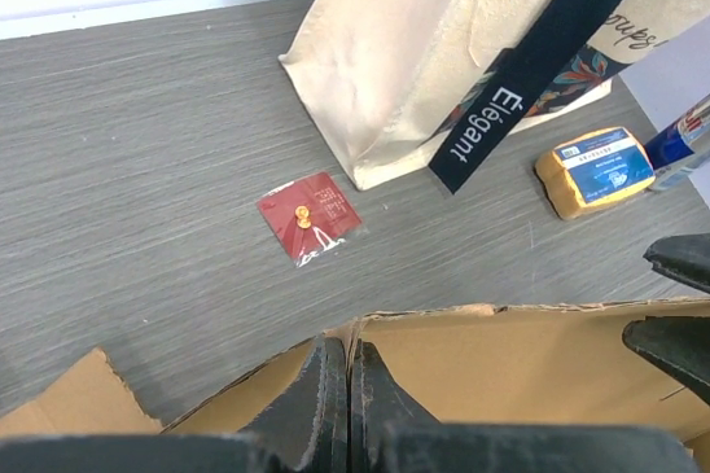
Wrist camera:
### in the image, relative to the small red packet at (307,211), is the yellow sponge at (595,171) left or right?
right

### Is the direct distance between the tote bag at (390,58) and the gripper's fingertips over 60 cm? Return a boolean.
false

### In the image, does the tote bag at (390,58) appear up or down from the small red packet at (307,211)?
up

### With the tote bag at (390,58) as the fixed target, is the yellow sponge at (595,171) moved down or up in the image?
up

